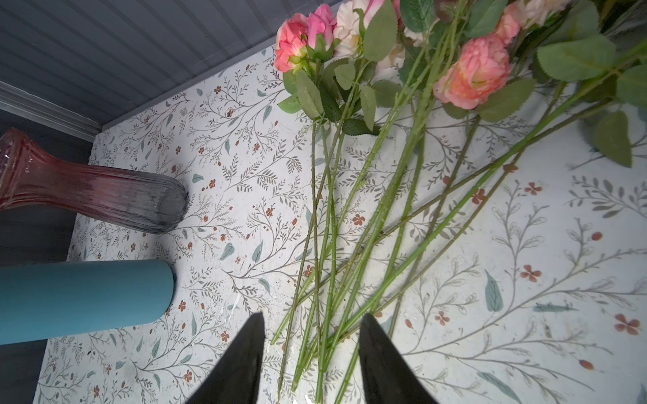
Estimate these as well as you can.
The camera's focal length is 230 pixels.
If the arm must grab whichever item is horizontally nearer the left edge of the image, which does it take, the pink bloom seen at [477, 74] or the coral-pink bloom seen at [322, 23]?

The coral-pink bloom.

Which side of the pink bloom seen at [477, 74] is the inner side, facing the coral-pink bloom seen at [322, 23], in the image, left or right?

Left.

A rope from the camera is just long enough to reach the pink bloom seen at [477, 74]. Would it reach the coral-pink bloom seen at [322, 23] too?

No.

